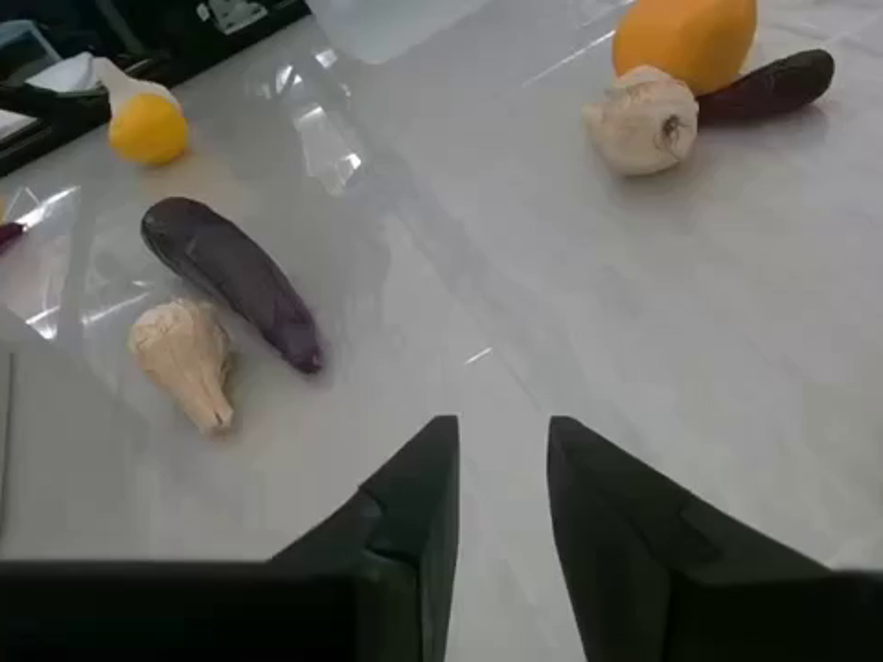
The sideways direction that takes the gripper toward the garlic bulb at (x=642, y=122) is right.
to get centred horizontally in the frame, the dark purple eggplant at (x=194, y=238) needs to go right.
Sliding the garlic bulb over to the dark purple eggplant would move it in the image in this vertical direction: down.
